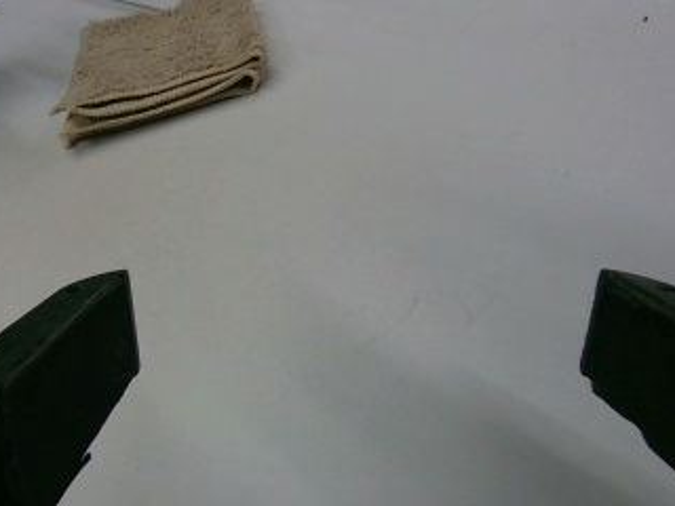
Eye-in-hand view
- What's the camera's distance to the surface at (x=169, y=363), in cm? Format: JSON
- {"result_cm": 15.9}
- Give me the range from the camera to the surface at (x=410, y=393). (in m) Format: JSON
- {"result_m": 0.139}
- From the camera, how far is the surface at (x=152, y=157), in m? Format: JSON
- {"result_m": 0.243}
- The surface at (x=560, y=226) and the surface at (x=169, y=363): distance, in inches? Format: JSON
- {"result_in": 5.8}
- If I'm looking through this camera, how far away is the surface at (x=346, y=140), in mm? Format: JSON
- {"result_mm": 220}
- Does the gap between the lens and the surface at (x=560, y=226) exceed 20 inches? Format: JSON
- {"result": false}
